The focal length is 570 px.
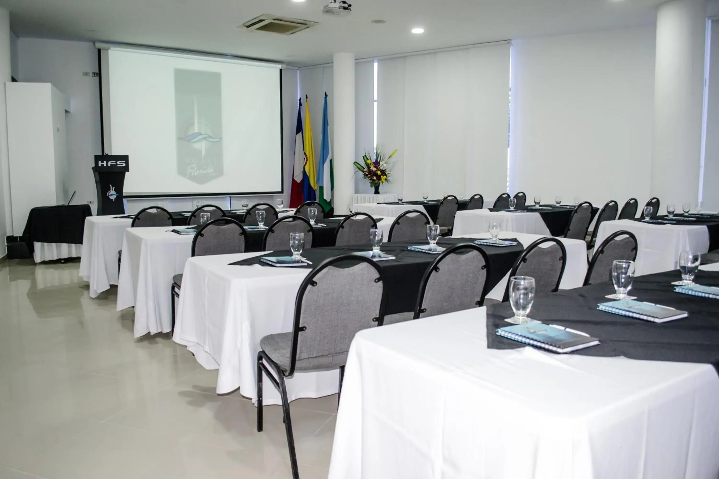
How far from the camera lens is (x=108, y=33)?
355 inches

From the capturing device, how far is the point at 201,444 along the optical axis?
2639 millimetres

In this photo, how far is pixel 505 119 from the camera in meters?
9.89

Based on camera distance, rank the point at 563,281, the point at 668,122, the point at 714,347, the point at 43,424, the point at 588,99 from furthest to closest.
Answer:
the point at 588,99
the point at 668,122
the point at 563,281
the point at 43,424
the point at 714,347

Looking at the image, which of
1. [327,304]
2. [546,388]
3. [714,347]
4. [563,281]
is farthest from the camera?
[563,281]

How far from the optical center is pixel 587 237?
8609 mm

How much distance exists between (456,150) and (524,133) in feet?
4.09

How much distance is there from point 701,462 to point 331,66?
1115 centimetres

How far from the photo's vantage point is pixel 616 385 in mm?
1313

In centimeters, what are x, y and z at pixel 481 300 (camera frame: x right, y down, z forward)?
(61, 30, 280)

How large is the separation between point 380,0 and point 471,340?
6517 millimetres

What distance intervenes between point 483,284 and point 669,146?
234 inches

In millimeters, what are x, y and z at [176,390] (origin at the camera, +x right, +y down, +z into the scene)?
(-1055, 875, 3270)

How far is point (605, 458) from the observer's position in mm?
1192

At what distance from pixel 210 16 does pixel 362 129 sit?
4.25 meters

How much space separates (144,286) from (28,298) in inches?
87.9

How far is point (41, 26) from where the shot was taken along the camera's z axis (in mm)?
8641

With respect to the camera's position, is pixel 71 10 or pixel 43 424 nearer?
pixel 43 424

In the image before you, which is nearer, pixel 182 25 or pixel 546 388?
pixel 546 388

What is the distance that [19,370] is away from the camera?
3582 mm

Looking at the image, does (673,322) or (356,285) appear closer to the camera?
(673,322)

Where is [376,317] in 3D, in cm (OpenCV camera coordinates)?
(7, 34, 247)

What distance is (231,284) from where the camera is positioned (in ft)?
8.53
